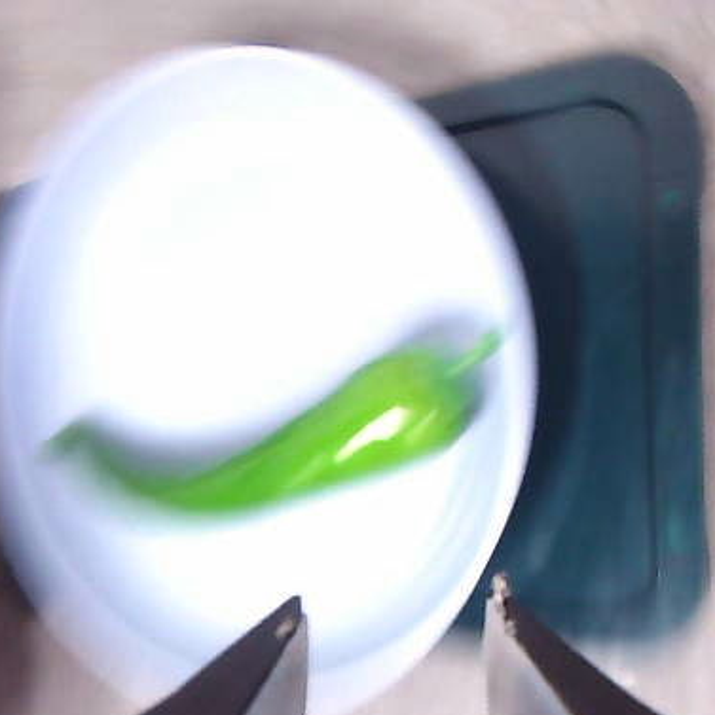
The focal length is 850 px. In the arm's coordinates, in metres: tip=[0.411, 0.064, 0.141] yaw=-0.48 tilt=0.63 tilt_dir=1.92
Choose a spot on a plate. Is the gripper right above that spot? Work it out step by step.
Plate: at (249, 211)
Where the gripper would land: (616, 579)
Gap right in the image ≈ -0.111 m
Gap up in the image ≈ 0.111 m
Image right, in the arm's axes = (cos(yaw), sin(yaw)) = (cos(-0.48), sin(-0.48)) = (0.887, -0.462)
Image up, in the arm's axes = (-sin(yaw), cos(yaw)) = (0.462, 0.887)
Move = gap right × image right + gap up × image up = -0.111 × (0.887, -0.462) + 0.111 × (0.462, 0.887) = (-0.047, 0.150) m
New position = tip + move = (0.411, 0.064) + (-0.047, 0.150) = (0.364, 0.214) m
Distance to move = √((-0.047)² + 0.150²) = 0.157 m
Lined up (within 0.02 m)? 0.157 ≥ 0.02, so no
